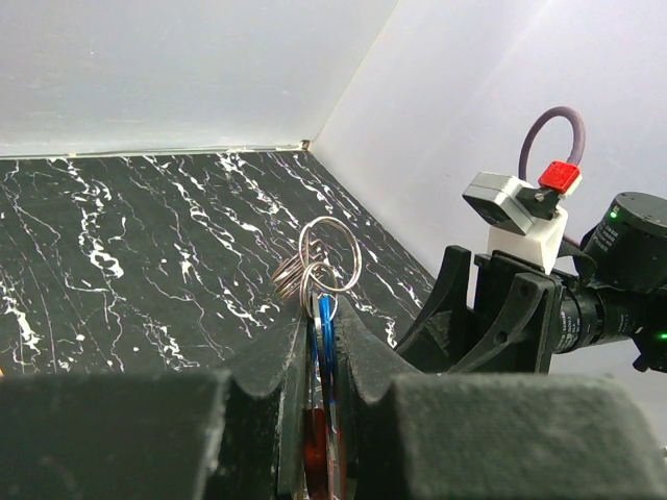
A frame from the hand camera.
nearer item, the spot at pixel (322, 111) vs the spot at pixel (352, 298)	the spot at pixel (352, 298)
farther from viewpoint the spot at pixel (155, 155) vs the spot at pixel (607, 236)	the spot at pixel (155, 155)
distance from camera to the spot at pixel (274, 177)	76 cm
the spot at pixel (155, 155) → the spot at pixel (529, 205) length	54 cm
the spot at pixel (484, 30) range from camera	71 cm
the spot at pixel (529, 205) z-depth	27 cm
